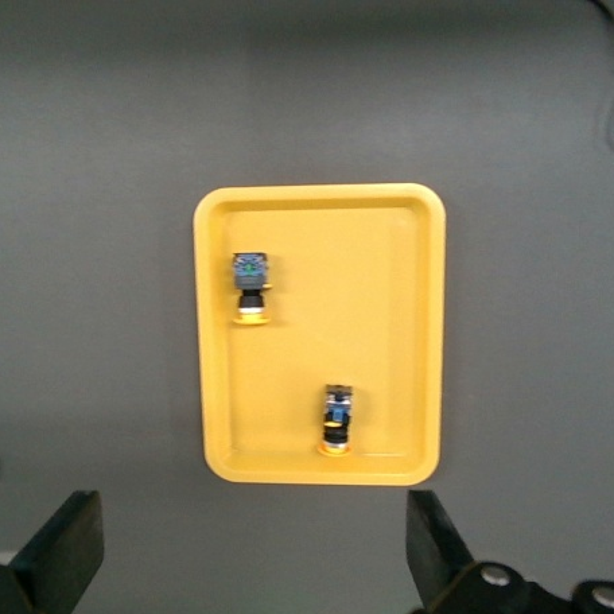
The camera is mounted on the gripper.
In reality, the yellow tray is 26.8 cm wide.
